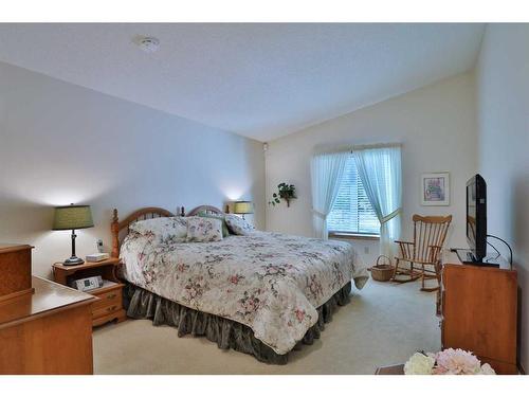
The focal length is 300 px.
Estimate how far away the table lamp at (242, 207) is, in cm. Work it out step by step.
Edges: (232, 207), (253, 207)
Actual span ≈ 35.3 cm
Span in the image = 253 - 232 = 21 px
Depth = focal length * actual span / span in the image = 300 * 35.3 / 21 = 504.3 cm
